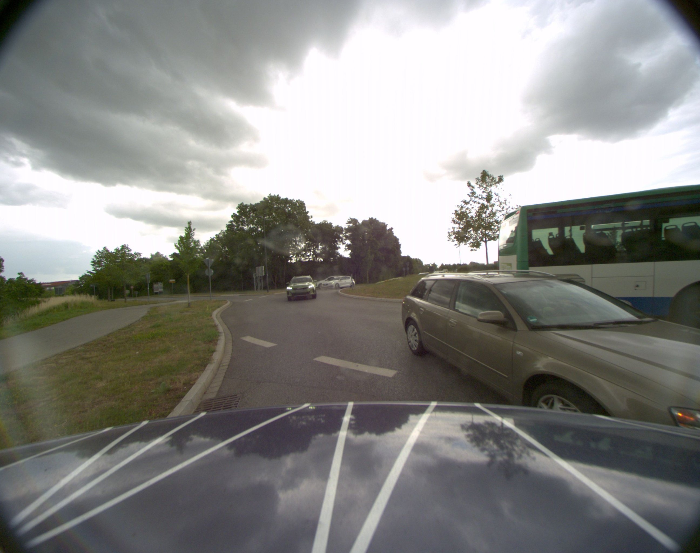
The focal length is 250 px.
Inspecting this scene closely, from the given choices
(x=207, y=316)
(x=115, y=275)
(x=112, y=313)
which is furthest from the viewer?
(x=115, y=275)

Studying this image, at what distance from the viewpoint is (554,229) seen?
24.5 ft

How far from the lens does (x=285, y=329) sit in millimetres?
7849

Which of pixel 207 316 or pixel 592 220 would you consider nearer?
pixel 592 220

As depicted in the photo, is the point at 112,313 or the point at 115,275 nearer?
the point at 112,313

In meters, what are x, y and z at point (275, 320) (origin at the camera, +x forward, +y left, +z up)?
(9.43, 2.92, -1.59)

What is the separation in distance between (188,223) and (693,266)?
65.6 ft

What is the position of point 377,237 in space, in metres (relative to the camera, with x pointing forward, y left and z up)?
(52.56, -5.60, 8.89)

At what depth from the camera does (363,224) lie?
2145 inches

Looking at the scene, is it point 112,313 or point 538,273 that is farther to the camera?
point 112,313

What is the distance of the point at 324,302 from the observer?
553 inches

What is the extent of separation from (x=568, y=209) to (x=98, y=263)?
41.0 meters

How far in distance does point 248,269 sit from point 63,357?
4265 centimetres

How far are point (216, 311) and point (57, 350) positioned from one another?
253 inches

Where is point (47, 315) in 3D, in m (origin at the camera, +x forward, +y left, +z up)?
(15.20, 18.82, -2.24)

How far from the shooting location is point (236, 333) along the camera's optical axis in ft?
25.7

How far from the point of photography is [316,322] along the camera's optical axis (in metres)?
8.60

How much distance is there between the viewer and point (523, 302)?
3311 mm

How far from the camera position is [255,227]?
4819 cm

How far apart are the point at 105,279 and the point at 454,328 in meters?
39.6

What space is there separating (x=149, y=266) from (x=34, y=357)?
248 ft

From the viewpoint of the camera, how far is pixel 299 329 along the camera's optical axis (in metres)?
7.70

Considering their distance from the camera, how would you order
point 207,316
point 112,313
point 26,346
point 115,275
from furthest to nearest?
1. point 115,275
2. point 112,313
3. point 207,316
4. point 26,346
